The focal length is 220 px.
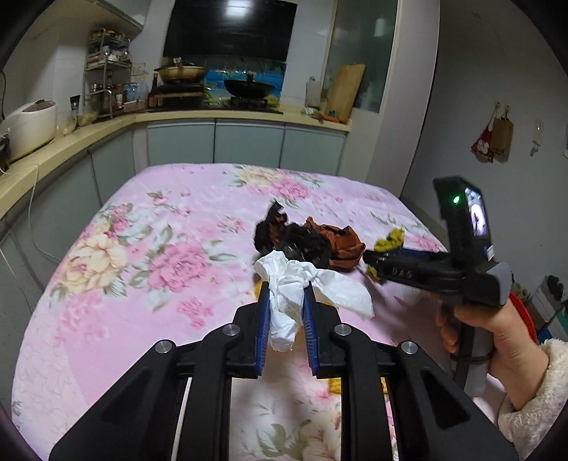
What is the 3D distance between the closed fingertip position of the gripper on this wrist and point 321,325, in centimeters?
5.2

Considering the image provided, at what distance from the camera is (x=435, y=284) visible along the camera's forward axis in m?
0.143

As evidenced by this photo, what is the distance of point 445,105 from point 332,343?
262.5 cm

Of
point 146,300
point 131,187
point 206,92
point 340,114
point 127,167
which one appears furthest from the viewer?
point 206,92

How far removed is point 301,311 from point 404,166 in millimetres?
1256

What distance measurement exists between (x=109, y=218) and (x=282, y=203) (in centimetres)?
29.9

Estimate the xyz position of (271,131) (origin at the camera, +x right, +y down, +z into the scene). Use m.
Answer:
(-0.066, -0.546, 1.053)

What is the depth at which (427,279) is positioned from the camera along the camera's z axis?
5.91 inches

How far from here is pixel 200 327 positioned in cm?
17.7

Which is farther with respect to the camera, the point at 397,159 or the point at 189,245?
the point at 397,159

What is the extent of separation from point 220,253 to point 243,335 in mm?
198

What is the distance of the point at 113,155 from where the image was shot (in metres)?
0.646

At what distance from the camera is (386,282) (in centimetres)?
26.4

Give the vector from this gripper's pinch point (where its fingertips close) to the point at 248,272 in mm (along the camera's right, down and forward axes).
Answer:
(-40, 8, 114)

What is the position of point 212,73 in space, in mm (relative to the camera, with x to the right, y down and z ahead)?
(-500, -1138, 1171)

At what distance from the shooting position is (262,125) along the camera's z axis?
1.022 meters

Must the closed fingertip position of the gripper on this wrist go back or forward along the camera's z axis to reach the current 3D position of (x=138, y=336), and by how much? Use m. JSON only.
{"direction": "forward", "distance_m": 0.020}

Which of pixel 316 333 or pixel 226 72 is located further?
pixel 226 72

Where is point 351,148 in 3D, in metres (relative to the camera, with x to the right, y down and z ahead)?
(0.387, -0.501, 1.147)

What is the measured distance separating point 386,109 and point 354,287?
1.058 meters

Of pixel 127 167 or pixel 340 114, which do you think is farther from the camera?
pixel 340 114

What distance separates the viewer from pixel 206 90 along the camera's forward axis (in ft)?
4.059

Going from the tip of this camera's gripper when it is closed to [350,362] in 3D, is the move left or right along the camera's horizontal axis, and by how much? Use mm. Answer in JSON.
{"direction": "right", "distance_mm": 21}

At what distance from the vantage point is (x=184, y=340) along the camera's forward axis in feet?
0.530

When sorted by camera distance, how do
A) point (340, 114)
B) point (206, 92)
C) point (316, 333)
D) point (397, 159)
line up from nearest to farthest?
point (316, 333)
point (397, 159)
point (340, 114)
point (206, 92)

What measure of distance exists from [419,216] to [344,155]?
1.538 m

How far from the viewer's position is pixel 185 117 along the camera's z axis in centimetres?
88.5
